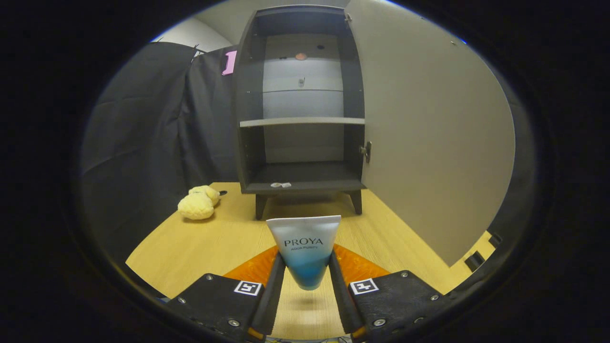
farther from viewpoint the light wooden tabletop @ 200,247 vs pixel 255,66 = Pixel 255,66.
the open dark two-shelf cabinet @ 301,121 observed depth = 33 cm.
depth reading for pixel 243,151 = 37 cm.
